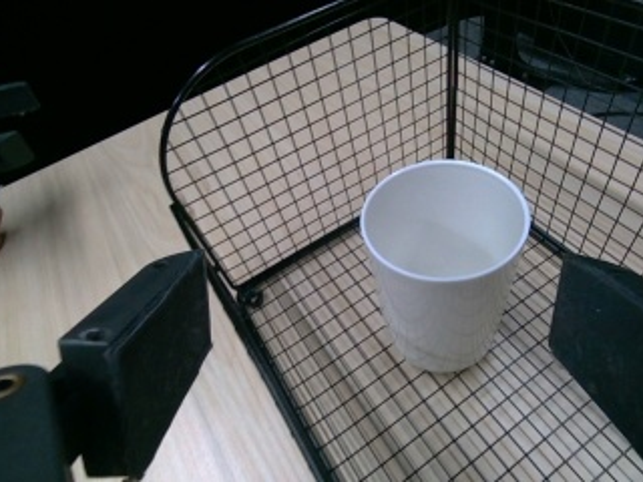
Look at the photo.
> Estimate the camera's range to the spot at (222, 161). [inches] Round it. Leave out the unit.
17
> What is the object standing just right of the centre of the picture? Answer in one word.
Cup
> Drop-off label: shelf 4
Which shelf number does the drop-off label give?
The label gives shelf 4.
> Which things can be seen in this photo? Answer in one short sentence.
There is a white cup in a black wire mesh basket on a light wooden surface, with dark gripper fingers at the sides.
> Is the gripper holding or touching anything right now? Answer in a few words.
Nothing, its jaws look empty
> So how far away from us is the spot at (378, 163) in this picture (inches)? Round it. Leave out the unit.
15
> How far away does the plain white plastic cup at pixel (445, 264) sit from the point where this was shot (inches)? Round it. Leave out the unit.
10
